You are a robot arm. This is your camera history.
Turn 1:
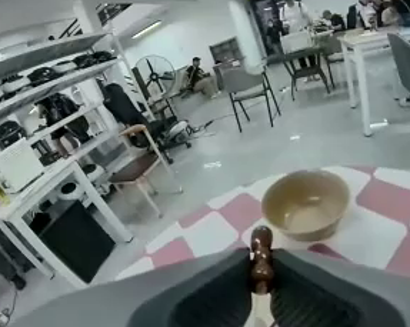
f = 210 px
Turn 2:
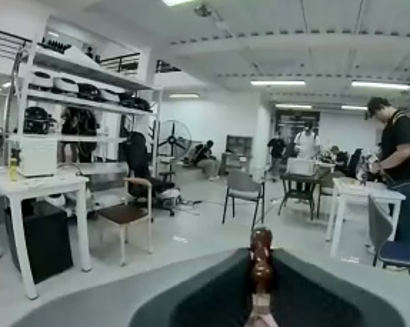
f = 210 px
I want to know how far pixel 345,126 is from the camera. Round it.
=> about 3.9 m
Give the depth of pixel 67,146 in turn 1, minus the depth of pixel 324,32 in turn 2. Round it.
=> 1.1 m
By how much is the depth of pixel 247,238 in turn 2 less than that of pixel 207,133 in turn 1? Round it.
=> 0.7 m
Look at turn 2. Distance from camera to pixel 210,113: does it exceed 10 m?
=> no
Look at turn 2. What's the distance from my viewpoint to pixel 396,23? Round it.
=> about 1.7 m
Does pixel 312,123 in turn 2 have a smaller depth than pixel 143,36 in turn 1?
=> yes
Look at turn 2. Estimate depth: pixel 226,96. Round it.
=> about 5.0 m
